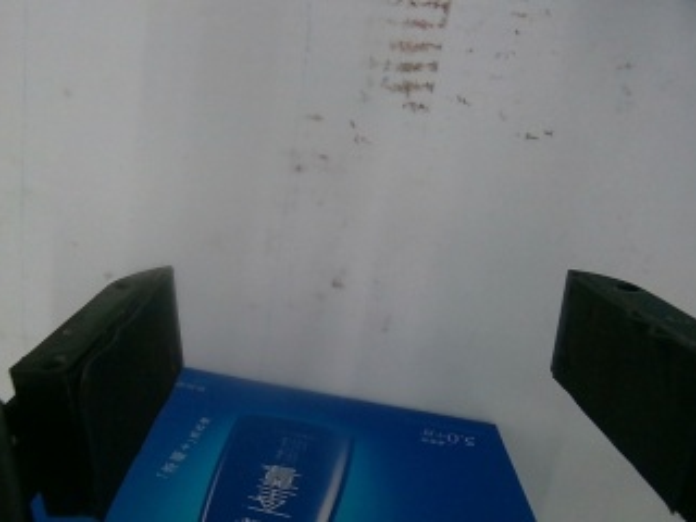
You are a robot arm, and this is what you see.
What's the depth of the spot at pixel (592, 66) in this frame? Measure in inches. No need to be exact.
11 in.
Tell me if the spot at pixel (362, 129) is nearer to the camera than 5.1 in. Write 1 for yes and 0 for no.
0
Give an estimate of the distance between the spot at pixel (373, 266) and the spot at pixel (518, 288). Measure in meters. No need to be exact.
Just about 0.09 m.
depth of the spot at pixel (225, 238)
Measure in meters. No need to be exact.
The camera is 0.30 m from the spot at pixel (225, 238).
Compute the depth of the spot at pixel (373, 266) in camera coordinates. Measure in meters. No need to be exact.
Estimated at 0.30 m.
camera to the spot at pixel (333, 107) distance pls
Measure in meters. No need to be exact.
0.28 m or so.
